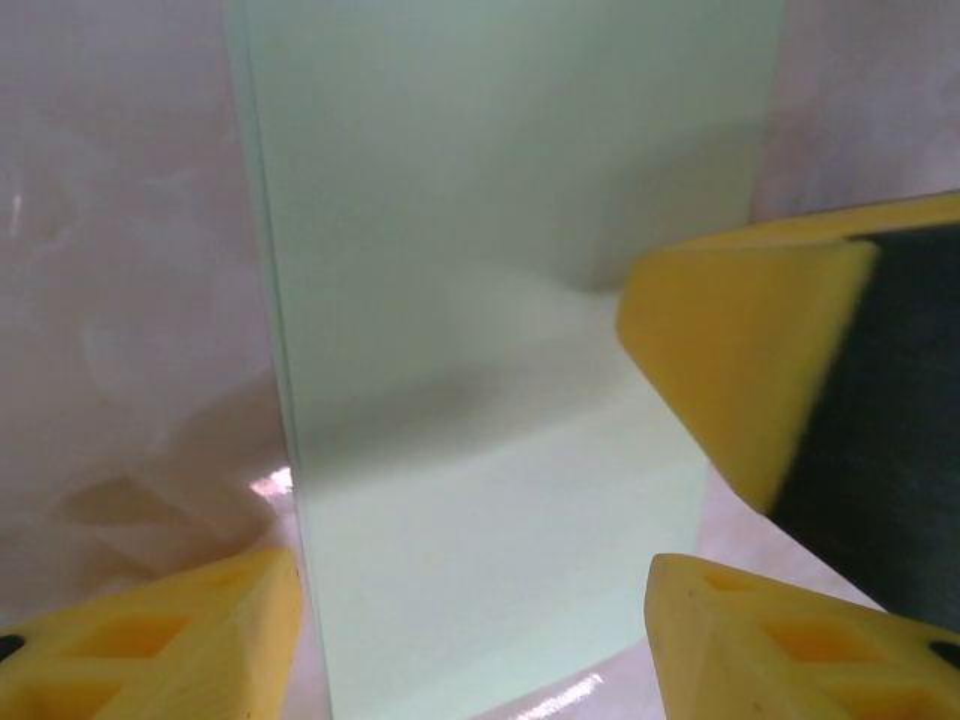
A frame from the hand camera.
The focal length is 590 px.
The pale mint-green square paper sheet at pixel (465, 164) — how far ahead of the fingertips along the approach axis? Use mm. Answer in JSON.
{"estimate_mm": 24}
